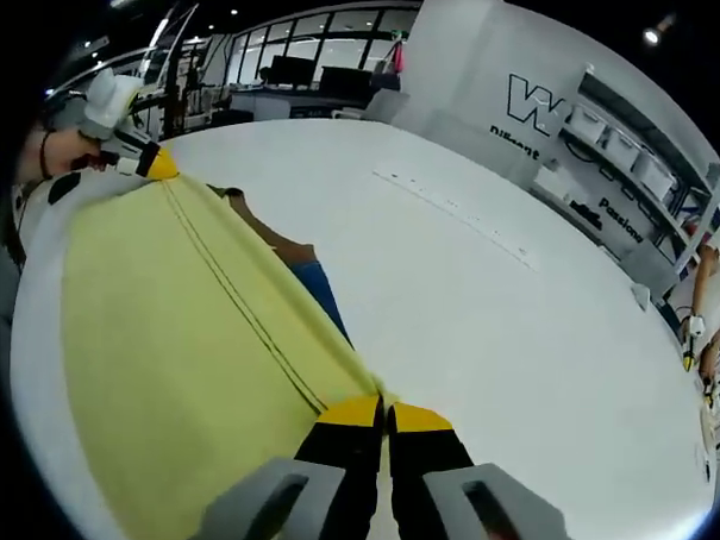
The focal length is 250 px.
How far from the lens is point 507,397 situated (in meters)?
0.124

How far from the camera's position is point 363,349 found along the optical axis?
5.37 inches

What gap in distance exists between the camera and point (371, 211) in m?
0.265

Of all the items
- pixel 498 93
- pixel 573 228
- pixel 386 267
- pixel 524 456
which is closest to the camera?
pixel 524 456

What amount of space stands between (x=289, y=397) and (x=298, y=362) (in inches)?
0.77

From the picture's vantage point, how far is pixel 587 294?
0.268 metres

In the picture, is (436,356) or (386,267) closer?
(436,356)

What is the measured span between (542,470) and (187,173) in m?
0.465

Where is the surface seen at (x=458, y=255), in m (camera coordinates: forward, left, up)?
(0.239, -0.099, 0.016)

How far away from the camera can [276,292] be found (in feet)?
0.470

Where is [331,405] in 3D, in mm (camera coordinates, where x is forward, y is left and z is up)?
(107, 15, -64)

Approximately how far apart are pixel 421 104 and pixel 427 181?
2261 millimetres

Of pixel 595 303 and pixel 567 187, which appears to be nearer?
pixel 595 303

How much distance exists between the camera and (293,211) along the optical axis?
23.3 cm

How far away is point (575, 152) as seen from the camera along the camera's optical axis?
57.68 inches

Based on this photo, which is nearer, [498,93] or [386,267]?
[386,267]

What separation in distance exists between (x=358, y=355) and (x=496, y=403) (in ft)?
0.298

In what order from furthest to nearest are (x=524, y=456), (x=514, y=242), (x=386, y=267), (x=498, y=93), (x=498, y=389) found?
(x=498, y=93) > (x=514, y=242) > (x=386, y=267) > (x=498, y=389) > (x=524, y=456)

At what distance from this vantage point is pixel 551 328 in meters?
0.186

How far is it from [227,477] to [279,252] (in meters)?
0.146

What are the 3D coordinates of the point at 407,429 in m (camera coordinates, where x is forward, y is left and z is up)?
(0.077, -0.016, -0.058)

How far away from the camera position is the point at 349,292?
16.7 centimetres

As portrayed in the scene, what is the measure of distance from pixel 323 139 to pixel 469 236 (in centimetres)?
37.9
